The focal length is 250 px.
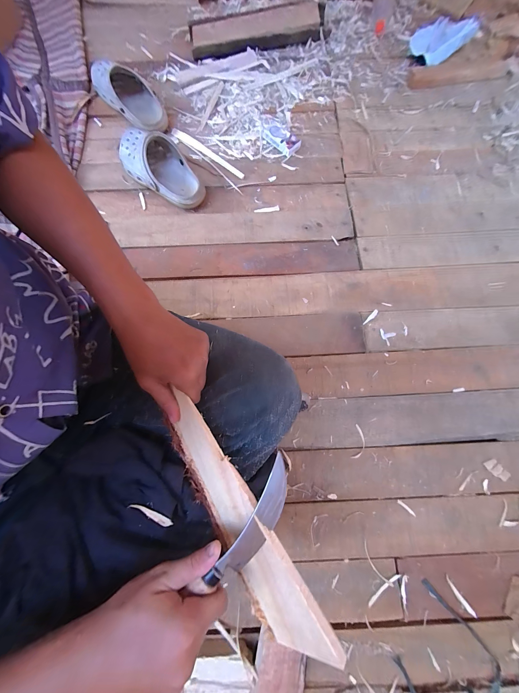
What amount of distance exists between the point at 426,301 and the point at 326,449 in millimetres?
395

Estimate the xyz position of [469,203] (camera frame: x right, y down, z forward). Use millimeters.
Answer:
(534, -362, 635)

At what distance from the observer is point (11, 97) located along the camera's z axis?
0.211 m

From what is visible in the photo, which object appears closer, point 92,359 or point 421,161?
point 92,359

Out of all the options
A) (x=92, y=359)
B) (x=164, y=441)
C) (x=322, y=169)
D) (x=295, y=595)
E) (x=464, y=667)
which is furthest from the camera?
(x=322, y=169)

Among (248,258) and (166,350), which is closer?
(166,350)

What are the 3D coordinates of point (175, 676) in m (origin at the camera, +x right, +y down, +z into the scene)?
(-0.062, 0.240, 0.182)

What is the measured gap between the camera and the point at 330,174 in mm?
664

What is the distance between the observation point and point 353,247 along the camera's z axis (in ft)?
2.002

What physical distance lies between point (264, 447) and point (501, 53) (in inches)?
52.66

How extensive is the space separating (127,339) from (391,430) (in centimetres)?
48.7

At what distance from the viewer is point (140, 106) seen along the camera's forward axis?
2.287ft

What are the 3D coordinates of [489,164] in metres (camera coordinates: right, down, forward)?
(0.607, -0.481, 0.662)

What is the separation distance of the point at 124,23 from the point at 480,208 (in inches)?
48.18

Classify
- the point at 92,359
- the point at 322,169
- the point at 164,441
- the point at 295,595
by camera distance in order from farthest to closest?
the point at 322,169 → the point at 92,359 → the point at 164,441 → the point at 295,595

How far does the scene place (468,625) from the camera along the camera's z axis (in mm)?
400

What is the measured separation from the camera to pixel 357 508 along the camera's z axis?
452 millimetres

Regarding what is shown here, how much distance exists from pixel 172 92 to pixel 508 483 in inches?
49.49

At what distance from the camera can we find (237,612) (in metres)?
0.412

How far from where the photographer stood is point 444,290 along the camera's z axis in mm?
572

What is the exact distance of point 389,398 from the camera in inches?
19.87

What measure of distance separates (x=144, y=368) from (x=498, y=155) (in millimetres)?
1006

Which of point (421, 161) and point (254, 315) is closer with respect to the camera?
point (254, 315)
